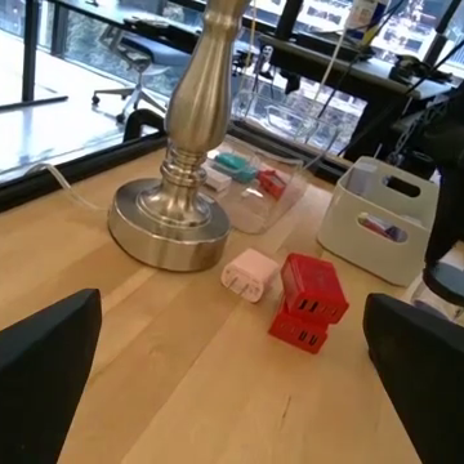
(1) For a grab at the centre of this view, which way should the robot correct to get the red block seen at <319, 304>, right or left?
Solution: right
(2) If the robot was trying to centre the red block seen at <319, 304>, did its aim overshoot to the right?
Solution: no
